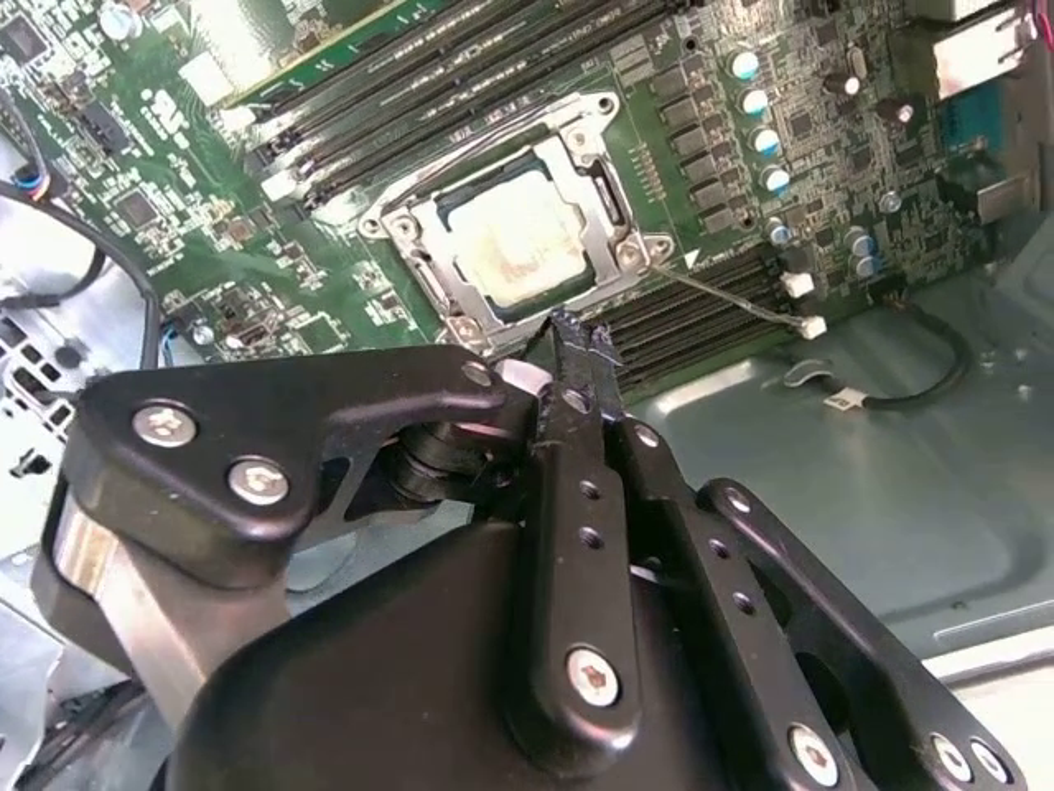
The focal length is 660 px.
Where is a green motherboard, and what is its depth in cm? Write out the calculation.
Pixel: (293, 155)
Endpoints: (65, 180), (947, 180)
Apparent span = 947 - 65 = 882 px
Actual span ~ 31.7 cm
Depth = focal length * actual span / apparent span = 660 * 31.7 / 882 = 23.7 cm
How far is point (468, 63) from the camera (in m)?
0.211
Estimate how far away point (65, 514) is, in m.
0.071
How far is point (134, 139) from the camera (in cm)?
22.5
